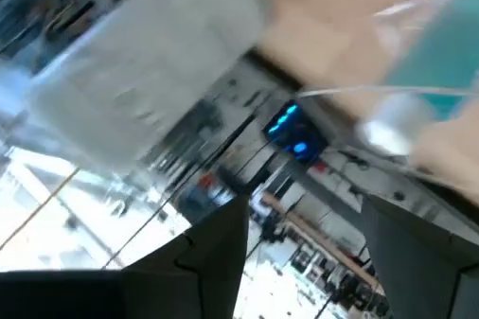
The teal-blue tube near x=458, y=44, left of the hand or right of it?
right
how much do we translate the arm in the plane normal to the approach direction to target the white cap near x=389, y=130
Give it in meters.
0.04 metres right / 0.02 metres up
How far up or down in the gripper frame must the TCP shift to be aligned with the teal-blue tube near x=458, y=44 (meters)?
0.05 metres up
What forward distance along the gripper's pointing direction separates the fingertips from the teal-blue tube near x=458, y=44 (meters)?
0.05 metres
